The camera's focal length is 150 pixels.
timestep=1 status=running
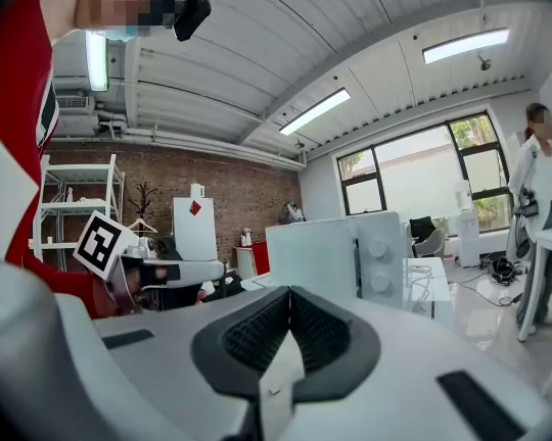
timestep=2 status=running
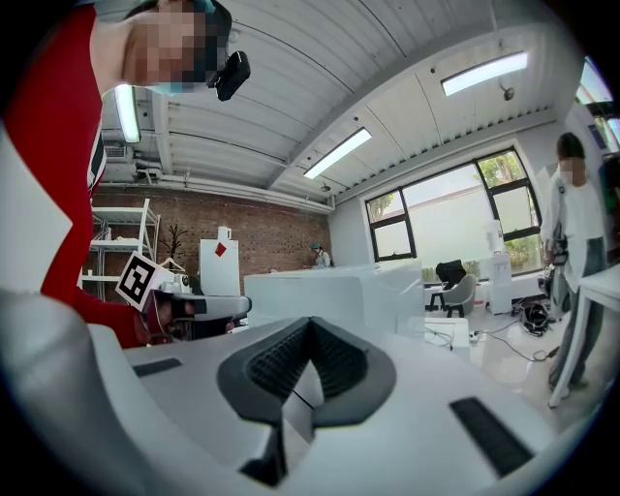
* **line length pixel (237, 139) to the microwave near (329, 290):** 2.42 metres
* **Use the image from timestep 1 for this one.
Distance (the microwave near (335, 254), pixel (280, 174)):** 3.55 metres
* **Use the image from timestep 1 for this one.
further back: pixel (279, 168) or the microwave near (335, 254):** pixel (279, 168)
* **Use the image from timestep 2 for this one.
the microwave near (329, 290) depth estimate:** 0.15 metres
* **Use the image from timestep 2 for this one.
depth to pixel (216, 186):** 2.09 metres
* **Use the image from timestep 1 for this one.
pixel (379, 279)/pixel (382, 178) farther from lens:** pixel (382, 178)
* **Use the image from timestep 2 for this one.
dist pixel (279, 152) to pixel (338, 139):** 0.94 metres
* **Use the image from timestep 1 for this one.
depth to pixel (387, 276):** 0.26 metres
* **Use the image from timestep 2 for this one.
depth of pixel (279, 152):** 2.08 metres
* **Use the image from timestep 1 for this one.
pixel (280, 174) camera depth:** 3.67 metres
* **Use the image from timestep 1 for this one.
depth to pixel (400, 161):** 2.39 metres
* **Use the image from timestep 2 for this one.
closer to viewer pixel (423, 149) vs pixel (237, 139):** pixel (237, 139)
